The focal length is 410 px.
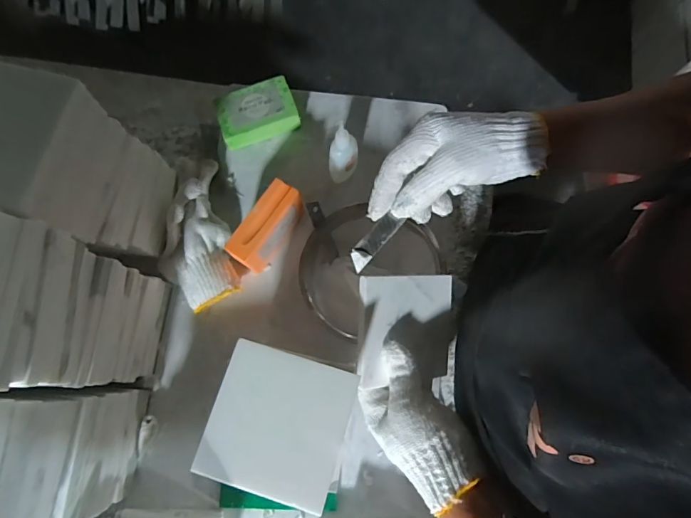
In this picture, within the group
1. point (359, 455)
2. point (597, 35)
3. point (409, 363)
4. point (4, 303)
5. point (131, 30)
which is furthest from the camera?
point (597, 35)

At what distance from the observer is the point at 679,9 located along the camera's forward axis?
1116mm

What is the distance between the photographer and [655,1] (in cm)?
121.1

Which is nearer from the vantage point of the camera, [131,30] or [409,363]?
[409,363]

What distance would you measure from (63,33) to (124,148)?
1359 millimetres

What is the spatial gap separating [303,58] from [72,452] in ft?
5.149

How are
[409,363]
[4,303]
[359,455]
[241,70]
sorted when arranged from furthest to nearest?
[241,70]
[359,455]
[409,363]
[4,303]

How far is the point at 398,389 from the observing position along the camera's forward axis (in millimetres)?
350

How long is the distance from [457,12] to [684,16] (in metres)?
0.889

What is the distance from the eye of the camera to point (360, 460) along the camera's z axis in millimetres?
423

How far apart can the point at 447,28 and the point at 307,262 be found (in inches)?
61.77

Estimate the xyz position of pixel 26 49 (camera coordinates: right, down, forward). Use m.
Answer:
(-1.019, -0.669, 1.317)

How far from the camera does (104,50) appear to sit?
1.396 meters

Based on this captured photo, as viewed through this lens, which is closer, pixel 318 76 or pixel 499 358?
pixel 499 358

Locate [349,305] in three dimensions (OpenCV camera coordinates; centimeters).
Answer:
(0.4, 4.8, 42.8)

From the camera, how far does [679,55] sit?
1.127 metres

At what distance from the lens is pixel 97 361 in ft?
1.076

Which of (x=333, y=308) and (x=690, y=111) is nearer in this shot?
(x=690, y=111)

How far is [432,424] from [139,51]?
158.6 cm

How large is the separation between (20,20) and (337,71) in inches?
40.72

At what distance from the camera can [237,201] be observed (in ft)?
1.602

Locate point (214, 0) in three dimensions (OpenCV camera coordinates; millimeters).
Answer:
(-418, -823, 1313)

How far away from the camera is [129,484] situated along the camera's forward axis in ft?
1.336
